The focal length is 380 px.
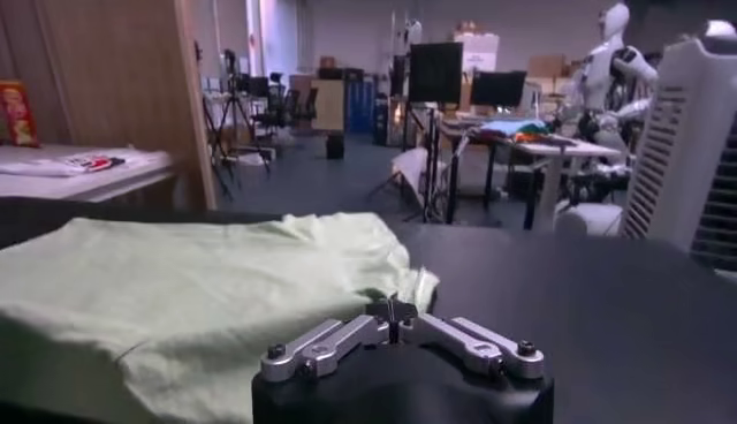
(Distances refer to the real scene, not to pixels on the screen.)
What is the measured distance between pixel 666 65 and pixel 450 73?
1095 millimetres

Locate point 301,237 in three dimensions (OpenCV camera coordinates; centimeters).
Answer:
(-10.3, 3.0, 56.0)

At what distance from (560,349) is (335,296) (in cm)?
22.1

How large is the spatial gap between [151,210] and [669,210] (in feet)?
3.97

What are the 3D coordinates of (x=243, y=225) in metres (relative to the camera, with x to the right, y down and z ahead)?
(-0.204, 0.012, 0.605)

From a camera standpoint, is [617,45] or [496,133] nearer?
[496,133]

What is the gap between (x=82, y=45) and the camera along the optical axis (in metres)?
1.34

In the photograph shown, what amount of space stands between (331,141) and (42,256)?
4896 millimetres

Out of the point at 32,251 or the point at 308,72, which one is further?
the point at 308,72

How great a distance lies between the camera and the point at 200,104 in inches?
43.75

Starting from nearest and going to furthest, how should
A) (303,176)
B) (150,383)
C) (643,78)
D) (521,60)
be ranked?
(150,383) < (643,78) < (303,176) < (521,60)

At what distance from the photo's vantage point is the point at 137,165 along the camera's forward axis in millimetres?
1041

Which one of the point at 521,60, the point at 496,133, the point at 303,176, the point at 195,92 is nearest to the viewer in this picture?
the point at 195,92

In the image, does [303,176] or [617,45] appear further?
[303,176]

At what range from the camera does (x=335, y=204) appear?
3.37 metres

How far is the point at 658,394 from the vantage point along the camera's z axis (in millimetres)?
299

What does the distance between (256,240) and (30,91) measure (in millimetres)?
1465

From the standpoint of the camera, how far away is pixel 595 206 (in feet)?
8.31

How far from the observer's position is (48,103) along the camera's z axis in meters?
1.40

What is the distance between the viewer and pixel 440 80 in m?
2.09

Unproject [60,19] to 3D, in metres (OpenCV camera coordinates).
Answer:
(-1.081, -0.690, 1.307)

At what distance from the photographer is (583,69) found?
96.19 inches

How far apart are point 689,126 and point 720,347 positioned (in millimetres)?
791
